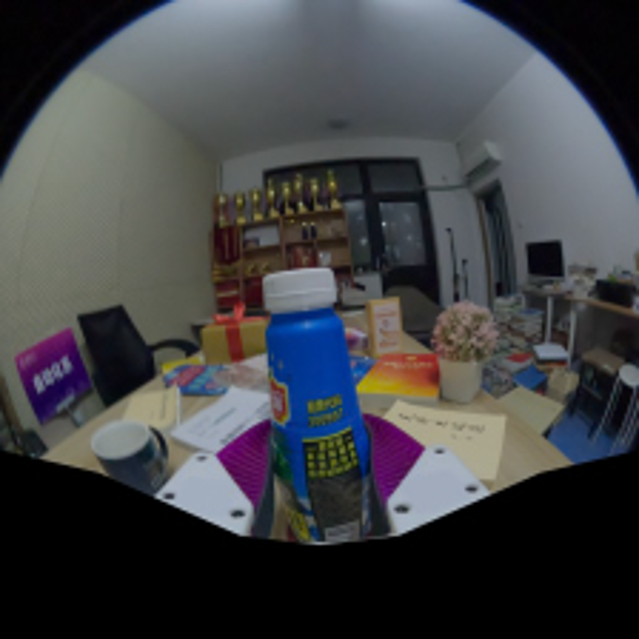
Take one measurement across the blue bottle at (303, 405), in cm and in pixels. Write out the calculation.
Physical size ≈ 3.8 cm
Endpoints: (272, 407), (358, 403)
Apparent size = √((358 − 272)² + (407 − 403)²) = 86 px
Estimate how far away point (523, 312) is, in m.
1.576
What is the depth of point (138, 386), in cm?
119.5
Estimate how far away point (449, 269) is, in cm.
318.9
